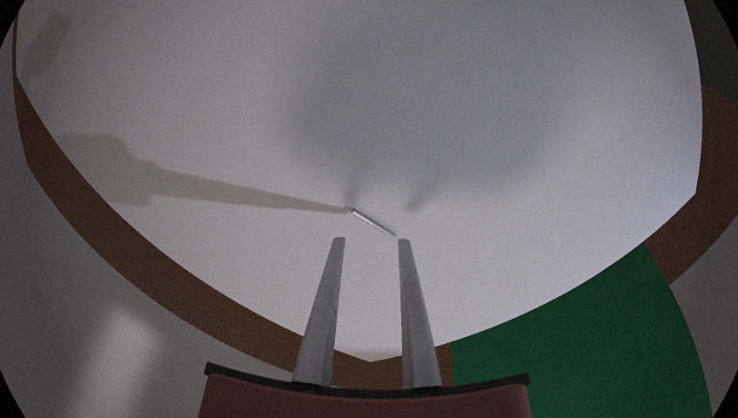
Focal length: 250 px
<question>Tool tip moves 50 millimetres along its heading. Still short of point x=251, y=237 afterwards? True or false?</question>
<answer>False.</answer>
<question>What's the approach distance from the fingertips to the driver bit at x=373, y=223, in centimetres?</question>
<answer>Something like 1.6 centimetres.</answer>
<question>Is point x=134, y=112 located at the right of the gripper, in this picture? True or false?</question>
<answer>False.</answer>
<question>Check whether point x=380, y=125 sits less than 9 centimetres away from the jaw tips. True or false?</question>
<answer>True.</answer>
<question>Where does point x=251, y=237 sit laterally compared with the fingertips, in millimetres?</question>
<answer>Something like 95 millimetres left.</answer>
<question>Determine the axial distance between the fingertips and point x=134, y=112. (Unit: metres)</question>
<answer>Approx. 0.029 metres.</answer>
